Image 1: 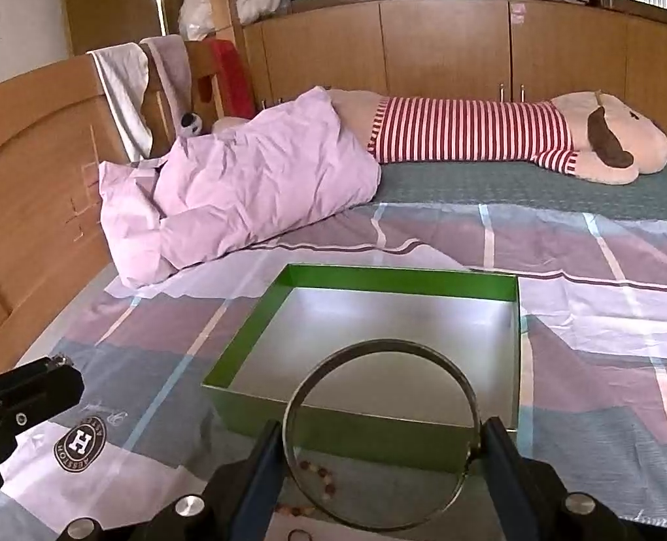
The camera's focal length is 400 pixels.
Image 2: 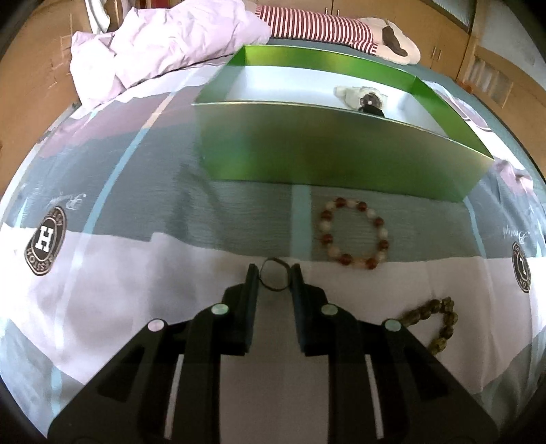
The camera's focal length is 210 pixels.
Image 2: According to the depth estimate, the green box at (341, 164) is 145 mm from the camera.
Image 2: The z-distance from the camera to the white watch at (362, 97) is 222 mm.
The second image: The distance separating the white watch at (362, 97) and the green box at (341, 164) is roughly 154 mm.
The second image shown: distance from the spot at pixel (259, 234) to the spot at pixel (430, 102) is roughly 296 mm
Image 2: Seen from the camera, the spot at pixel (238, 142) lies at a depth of 134 mm.
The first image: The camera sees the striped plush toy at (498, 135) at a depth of 917 mm.
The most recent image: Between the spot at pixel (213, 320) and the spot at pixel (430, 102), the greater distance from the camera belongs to the spot at pixel (430, 102).
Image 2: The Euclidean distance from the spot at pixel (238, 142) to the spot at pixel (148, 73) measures 392 mm.
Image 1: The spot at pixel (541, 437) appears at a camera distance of 300 mm.
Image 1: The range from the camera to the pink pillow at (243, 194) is 691 mm.
